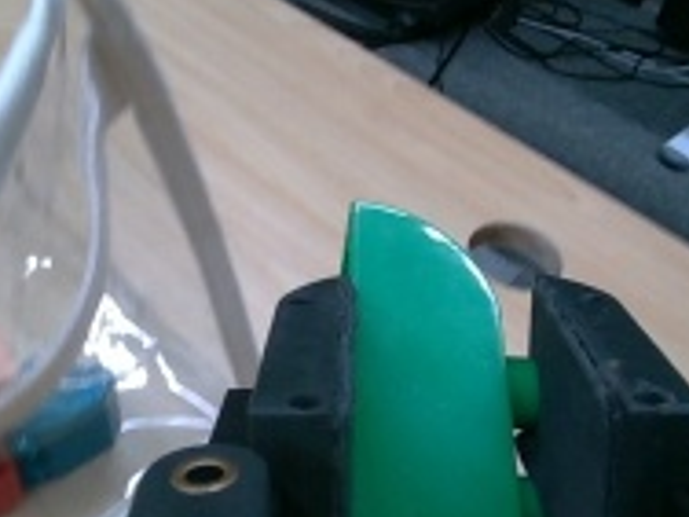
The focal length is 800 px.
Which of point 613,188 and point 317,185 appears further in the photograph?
point 613,188

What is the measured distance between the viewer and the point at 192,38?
507 mm

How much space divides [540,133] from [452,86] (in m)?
0.221

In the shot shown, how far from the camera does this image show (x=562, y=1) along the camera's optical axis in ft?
6.680

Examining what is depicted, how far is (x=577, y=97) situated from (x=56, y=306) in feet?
5.212

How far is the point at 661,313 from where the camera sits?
39.0cm

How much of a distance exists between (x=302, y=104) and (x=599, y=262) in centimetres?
19.2

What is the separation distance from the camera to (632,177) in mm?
1561

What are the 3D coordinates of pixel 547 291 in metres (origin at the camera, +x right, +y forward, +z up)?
(0.025, 0.097, -0.004)

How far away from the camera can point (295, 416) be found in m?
0.072

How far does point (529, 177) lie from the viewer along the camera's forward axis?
0.453 metres

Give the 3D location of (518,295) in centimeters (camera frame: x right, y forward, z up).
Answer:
(8.5, 38.5, -1.8)

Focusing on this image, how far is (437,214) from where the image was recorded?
420mm

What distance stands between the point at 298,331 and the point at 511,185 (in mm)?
376

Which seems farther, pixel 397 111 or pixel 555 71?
pixel 555 71

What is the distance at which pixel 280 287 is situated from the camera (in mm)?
368

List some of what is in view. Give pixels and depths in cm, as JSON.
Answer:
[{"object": "green brick", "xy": [426, 405], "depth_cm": 9.1}]
